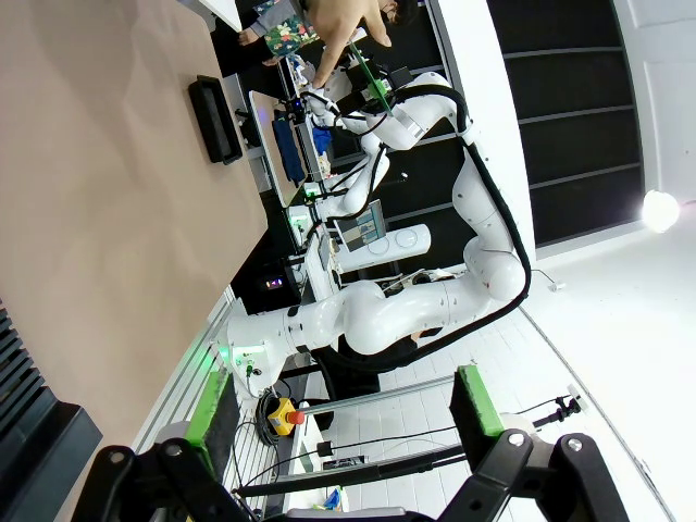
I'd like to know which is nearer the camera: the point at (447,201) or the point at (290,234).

The nearer one is the point at (290,234).

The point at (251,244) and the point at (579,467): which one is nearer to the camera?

Going with the point at (579,467).

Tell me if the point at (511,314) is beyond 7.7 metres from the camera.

no

